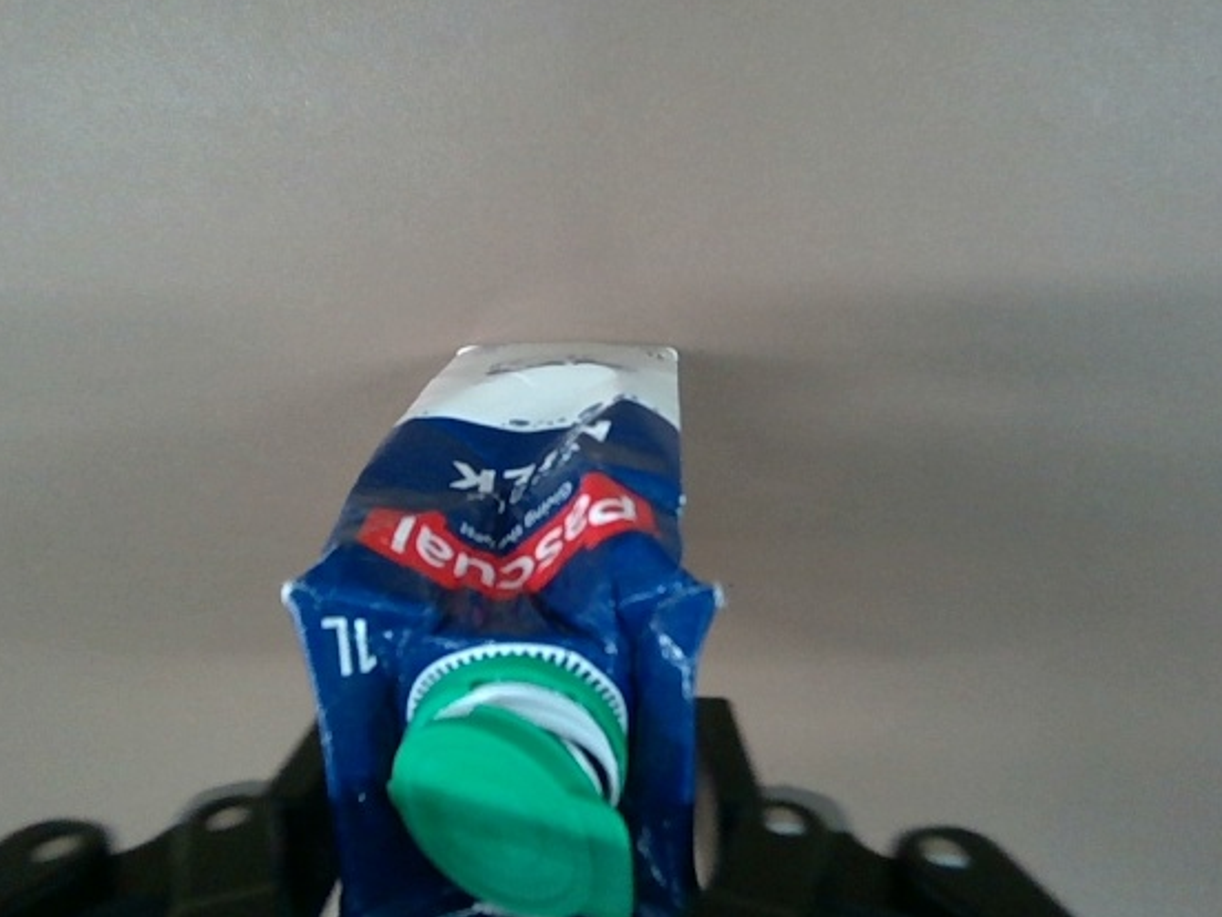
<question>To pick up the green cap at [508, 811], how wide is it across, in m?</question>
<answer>roughly 0.030 meters</answer>
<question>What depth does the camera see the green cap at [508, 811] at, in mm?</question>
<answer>Maybe 106 millimeters.</answer>
